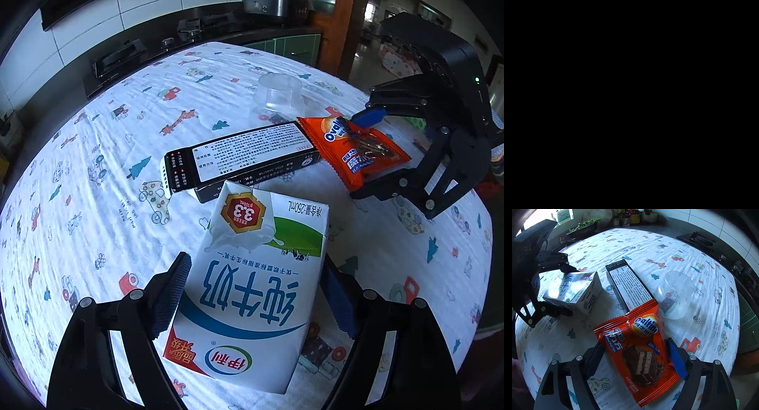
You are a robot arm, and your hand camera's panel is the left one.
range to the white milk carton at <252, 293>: 8.7 centimeters
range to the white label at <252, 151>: 15.2 centimeters
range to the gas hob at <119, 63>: 41.1 centimeters
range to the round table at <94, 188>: 16.0 centimeters
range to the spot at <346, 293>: 7.3 centimeters
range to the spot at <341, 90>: 24.8 centimeters
